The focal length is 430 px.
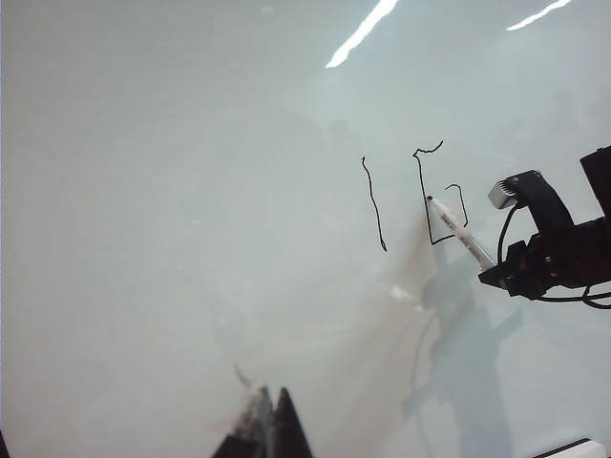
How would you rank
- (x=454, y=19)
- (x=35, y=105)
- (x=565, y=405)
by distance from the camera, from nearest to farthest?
(x=35, y=105) → (x=454, y=19) → (x=565, y=405)

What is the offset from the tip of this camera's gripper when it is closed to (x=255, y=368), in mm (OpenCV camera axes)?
(-65, 138, 455)

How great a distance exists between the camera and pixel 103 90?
49.3 centimetres

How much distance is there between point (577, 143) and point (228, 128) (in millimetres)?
484

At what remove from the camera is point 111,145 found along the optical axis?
19.63 inches

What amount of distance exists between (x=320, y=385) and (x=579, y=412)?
1.335 feet

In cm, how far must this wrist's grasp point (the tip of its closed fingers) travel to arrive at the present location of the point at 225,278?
45.2

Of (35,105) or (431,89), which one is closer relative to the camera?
(35,105)

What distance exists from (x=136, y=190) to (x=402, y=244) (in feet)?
1.113

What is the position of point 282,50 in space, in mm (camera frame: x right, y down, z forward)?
(-38, -219, 527)

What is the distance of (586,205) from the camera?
2.048ft

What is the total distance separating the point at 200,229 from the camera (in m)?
0.525

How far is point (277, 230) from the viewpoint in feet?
1.782

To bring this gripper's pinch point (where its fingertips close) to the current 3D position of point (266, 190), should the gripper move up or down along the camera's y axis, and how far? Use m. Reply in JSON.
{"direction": "up", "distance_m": 0.087}

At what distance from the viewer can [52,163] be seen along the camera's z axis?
48.8cm

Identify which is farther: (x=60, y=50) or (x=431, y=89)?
(x=431, y=89)

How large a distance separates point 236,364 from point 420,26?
0.490 metres

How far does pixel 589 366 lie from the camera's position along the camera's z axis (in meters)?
0.650

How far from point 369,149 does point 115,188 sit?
1.024 feet

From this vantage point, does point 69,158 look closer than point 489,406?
Yes

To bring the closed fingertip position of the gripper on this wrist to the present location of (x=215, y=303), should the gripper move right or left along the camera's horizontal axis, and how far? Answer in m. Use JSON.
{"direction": "left", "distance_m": 0.112}

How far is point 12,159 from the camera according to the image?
1.571ft

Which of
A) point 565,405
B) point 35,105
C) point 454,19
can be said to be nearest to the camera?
point 35,105

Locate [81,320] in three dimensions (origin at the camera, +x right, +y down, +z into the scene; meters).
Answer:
(-0.269, 0.105, 0.506)

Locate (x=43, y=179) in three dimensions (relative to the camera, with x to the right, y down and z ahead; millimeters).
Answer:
(-302, -56, 487)

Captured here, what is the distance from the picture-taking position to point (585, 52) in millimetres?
608

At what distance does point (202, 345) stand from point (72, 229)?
8.01 inches
